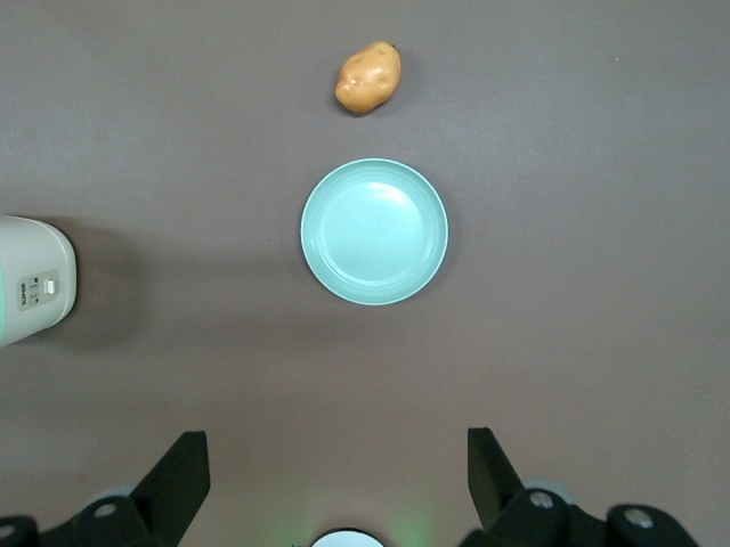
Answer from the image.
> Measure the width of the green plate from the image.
around 20.0 cm
